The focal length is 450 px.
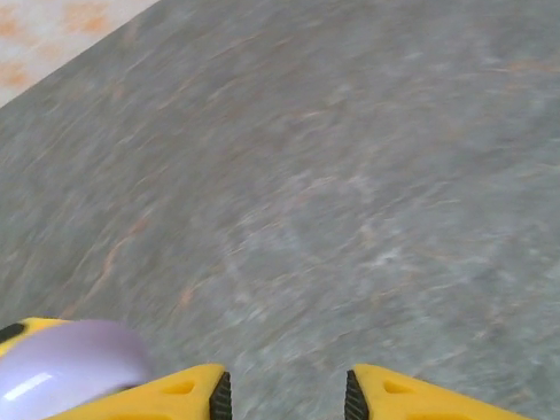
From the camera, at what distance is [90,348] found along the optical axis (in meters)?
0.140

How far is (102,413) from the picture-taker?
6.9cm

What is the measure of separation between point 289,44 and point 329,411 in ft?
1.122

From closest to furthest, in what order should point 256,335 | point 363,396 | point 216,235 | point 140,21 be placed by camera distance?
1. point 363,396
2. point 256,335
3. point 216,235
4. point 140,21

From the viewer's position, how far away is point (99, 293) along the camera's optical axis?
0.503 metres

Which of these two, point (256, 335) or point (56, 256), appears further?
point (56, 256)

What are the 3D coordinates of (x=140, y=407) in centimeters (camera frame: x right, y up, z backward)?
(-2.2, -3.1, -7.1)

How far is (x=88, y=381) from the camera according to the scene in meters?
0.139

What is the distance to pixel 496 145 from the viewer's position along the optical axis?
1.145 ft

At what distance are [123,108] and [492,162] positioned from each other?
0.402m

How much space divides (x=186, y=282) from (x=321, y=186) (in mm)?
170

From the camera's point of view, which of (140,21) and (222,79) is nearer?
(222,79)

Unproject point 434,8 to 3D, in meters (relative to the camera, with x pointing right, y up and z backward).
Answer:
(0.134, 0.175, -0.387)

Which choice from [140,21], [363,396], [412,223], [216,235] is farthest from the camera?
[140,21]

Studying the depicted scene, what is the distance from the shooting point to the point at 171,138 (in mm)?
490

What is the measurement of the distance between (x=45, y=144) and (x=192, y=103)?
0.751 ft

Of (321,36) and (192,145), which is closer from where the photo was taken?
(321,36)

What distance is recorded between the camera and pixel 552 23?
0.344 metres

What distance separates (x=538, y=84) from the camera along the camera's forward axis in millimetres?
342

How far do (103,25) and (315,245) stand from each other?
1.248 ft

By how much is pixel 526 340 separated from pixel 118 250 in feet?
1.324

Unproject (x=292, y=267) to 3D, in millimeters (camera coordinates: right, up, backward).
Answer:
(11, -53, -408)

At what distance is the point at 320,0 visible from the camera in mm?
436
